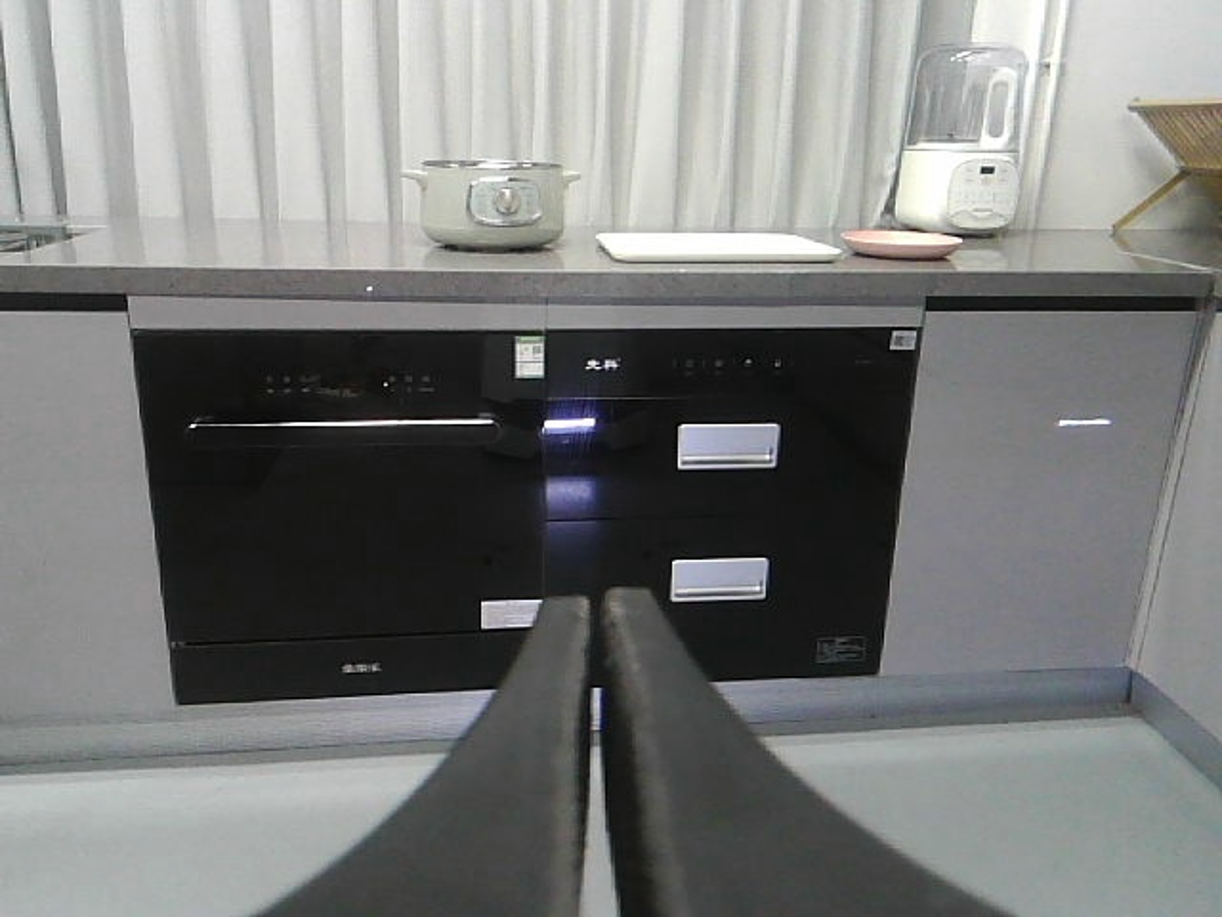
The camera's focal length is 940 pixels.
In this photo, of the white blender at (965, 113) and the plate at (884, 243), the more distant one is the white blender.
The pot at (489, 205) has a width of 14 centimeters.
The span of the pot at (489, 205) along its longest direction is 23 centimeters.
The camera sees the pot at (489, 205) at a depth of 148 centimeters.
